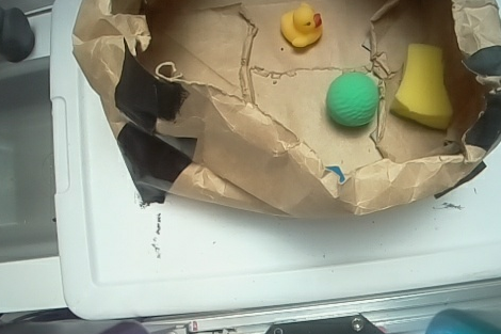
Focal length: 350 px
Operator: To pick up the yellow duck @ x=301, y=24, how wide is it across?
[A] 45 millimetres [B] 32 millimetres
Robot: B
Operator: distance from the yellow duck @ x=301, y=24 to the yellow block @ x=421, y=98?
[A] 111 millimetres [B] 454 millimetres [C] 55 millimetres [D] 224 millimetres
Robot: A
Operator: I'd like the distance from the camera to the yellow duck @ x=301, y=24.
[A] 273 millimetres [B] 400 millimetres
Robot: A
